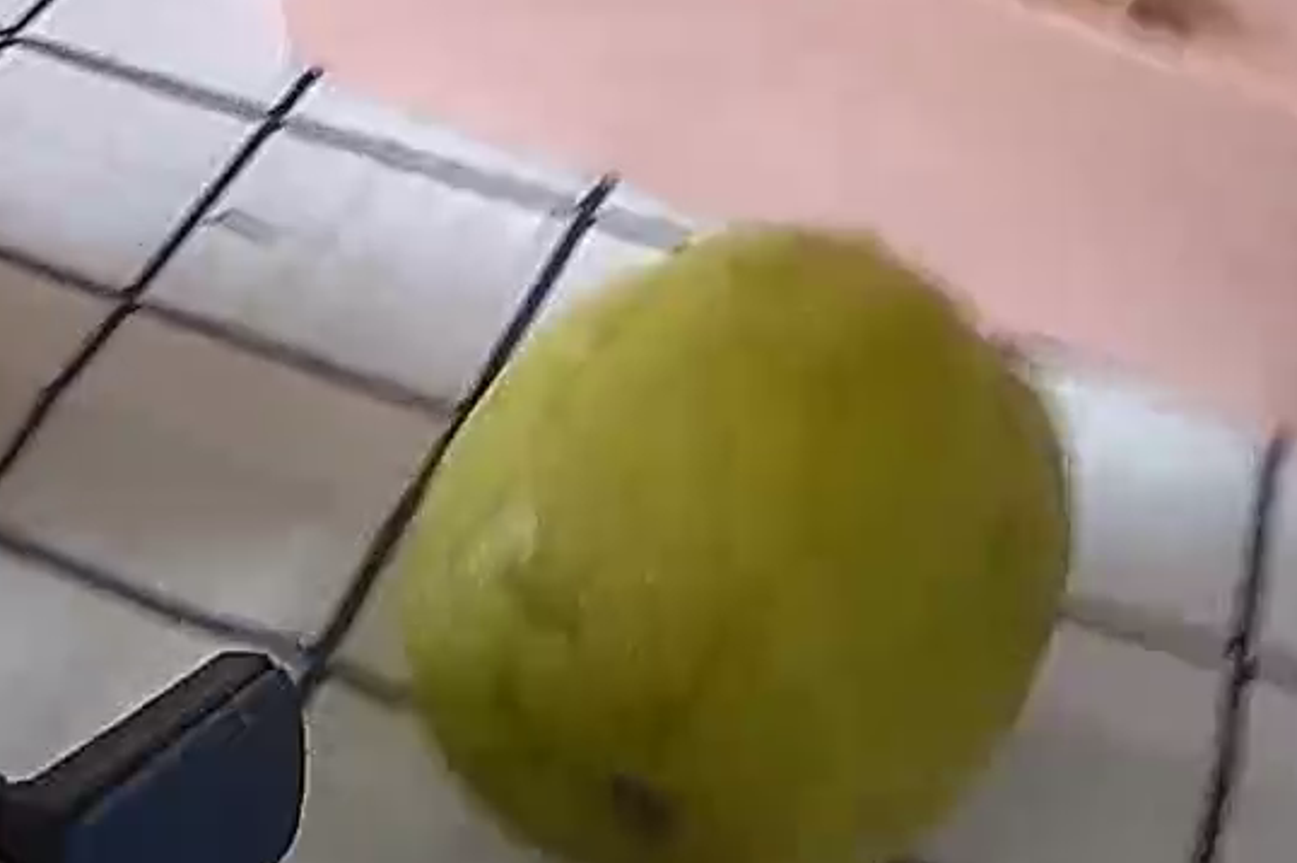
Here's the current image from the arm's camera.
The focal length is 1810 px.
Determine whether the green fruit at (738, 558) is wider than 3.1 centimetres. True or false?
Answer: true
